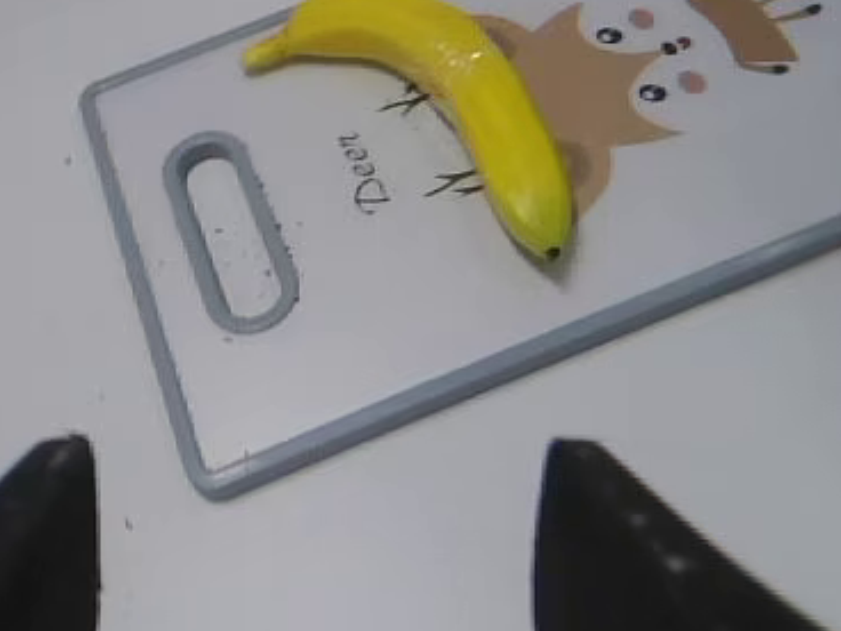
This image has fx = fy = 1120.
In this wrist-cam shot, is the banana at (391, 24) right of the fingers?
yes
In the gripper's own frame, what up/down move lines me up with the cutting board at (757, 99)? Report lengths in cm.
4.9 down
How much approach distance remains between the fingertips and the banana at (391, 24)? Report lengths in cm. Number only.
40.1
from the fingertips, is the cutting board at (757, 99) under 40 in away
yes
